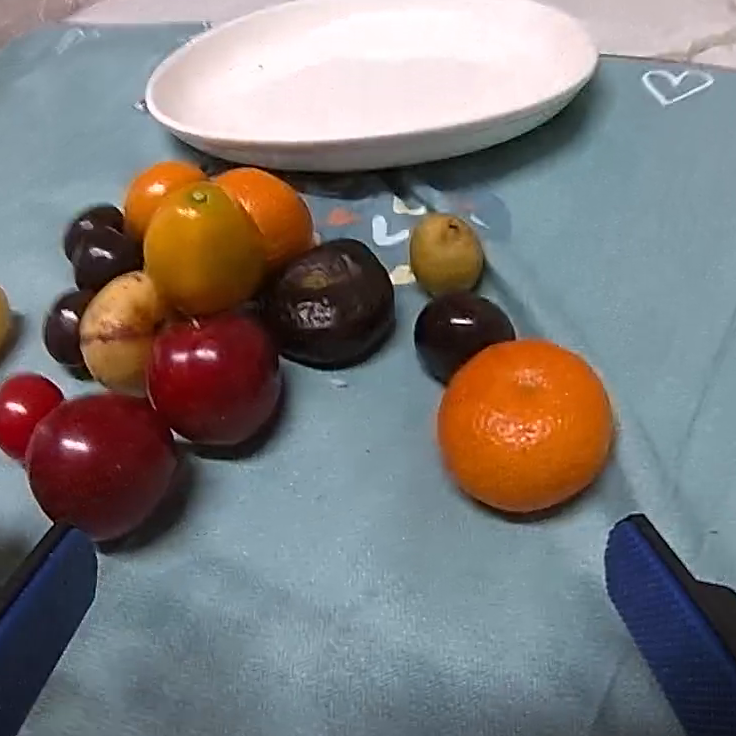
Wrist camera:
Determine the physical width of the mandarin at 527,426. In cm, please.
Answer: Approximately 4.4 cm.
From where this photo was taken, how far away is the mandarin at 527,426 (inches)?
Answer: Depth: 5.4 in.
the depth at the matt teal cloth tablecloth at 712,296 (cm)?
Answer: Maybe 17.7 cm.
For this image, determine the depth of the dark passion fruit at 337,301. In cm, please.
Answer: The depth is 19.1 cm.
